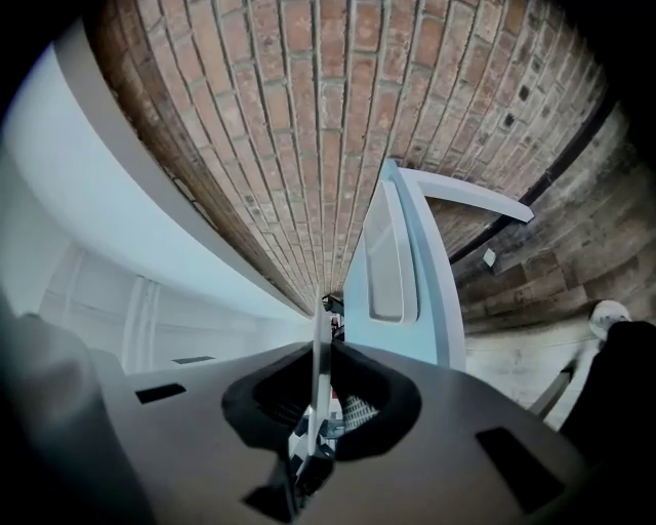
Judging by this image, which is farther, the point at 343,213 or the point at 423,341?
the point at 343,213

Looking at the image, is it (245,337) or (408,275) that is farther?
(245,337)

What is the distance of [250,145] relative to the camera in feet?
1.077

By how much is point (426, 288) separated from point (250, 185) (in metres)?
0.572

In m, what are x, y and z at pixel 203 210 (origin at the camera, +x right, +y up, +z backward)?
(-0.533, 0.241, -0.536)

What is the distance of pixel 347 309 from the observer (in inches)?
43.79

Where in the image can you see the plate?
[321,359]

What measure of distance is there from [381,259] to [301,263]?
71.0cm

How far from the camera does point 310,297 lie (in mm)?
2089

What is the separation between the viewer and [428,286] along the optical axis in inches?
8.77

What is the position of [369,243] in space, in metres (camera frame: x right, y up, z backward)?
(0.132, 0.075, -0.479)

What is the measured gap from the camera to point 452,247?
77.7 cm

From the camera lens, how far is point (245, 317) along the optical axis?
3.644m

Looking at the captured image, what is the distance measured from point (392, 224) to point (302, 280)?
1.153 m

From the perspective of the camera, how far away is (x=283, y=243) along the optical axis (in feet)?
2.643

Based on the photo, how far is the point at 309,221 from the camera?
0.641 meters

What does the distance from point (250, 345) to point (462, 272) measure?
15.114 ft
